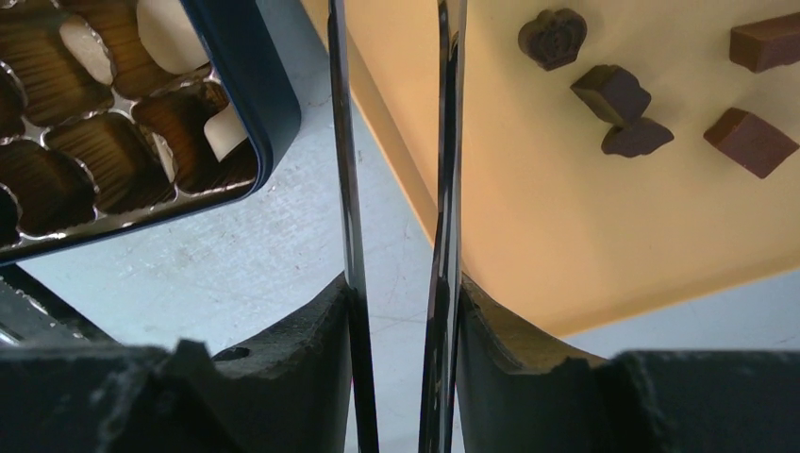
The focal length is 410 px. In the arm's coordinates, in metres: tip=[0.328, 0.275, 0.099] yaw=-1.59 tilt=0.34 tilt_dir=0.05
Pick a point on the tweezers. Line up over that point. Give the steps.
Tweezers: at (359, 318)
Where the gripper would land: (406, 185)
Error right in the picture ~ -0.012 m
Error up in the picture ~ 0.003 m
Picture right, in the arm's axes = (cos(yaw), sin(yaw)) = (cos(-1.59), sin(-1.59)) = (-0.019, -1.000)
Picture up, in the arm's axes = (-sin(yaw), cos(yaw)) = (1.000, -0.019)
Move = error right * picture right + error up * picture up = -0.012 * (-0.019, -1.000) + 0.003 * (1.000, -0.019) = (0.003, 0.012) m
Goal = tip + move = (0.328, 0.275) + (0.003, 0.012) = (0.331, 0.287) m
Distance to move = sqrt(0.003**2 + 0.012**2) = 0.012 m
Lined up to begin with (within 0.02 m)? 0.012 < 0.02, so yes
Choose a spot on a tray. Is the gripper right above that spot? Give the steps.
Tray: at (607, 236)
Where the gripper would land: (406, 185)
Error right in the picture ~ 0.121 m
Error up in the picture ~ -0.042 m
Picture right, in the arm's axes = (cos(yaw), sin(yaw)) = (cos(-1.59), sin(-1.59)) = (-0.019, -1.000)
Picture up, in the arm's axes = (-sin(yaw), cos(yaw)) = (1.000, -0.019)
Move = error right * picture right + error up * picture up = 0.121 * (-0.019, -1.000) + (-0.042) * (1.000, -0.019) = (-0.044, -0.120) m
Goal = tip + move = (0.328, 0.275) + (-0.044, -0.120) = (0.284, 0.155) m
Distance to move = sqrt((-0.044)**2 + (-0.120)**2) = 0.128 m
Lined up (within 0.02 m)? 0.128 >= 0.02, so no
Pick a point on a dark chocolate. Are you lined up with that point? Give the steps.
Dark chocolate: at (742, 136)
Where the gripper would land: (406, 185)
Error right in the picture ~ 0.165 m
Error up in the picture ~ 0.026 m
Picture right, in the arm's axes = (cos(yaw), sin(yaw)) = (cos(-1.59), sin(-1.59)) = (-0.019, -1.000)
Picture up, in the arm's axes = (-sin(yaw), cos(yaw)) = (1.000, -0.019)
Move = error right * picture right + error up * picture up = 0.165 * (-0.019, -1.000) + 0.026 * (1.000, -0.019) = (0.023, -0.165) m
Goal = tip + move = (0.328, 0.275) + (0.023, -0.165) = (0.351, 0.110) m
Distance to move = sqrt(0.023**2 + (-0.165)**2) = 0.167 m
Lined up (within 0.02 m)? 0.167 >= 0.02, so no
